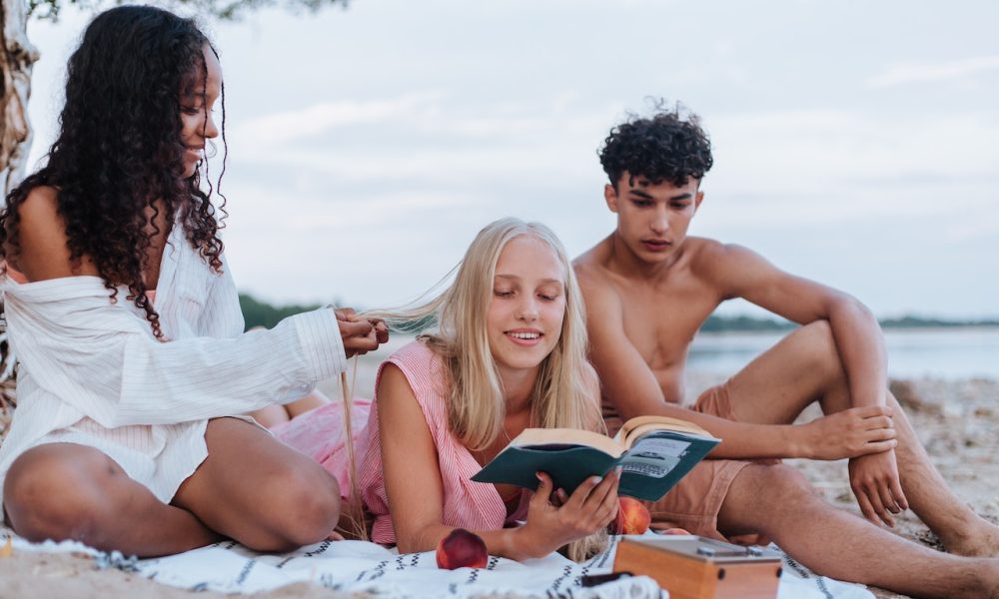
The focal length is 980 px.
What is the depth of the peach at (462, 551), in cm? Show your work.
Opposite edges: (435, 553), (488, 553)
Physical size ≈ 15.9 cm
Apparent size = 488 - 435 = 53 px
Depth = focal length * physical size / apparent size = 980 * 15.9 / 53 = 294.0 cm
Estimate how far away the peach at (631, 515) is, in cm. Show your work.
Opposite edges: (630, 497), (630, 535)
Physical size ≈ 14.3 cm
Apparent size = 535 - 497 = 38 px
Depth = focal length * physical size / apparent size = 980 * 14.3 / 38 = 368.8 cm
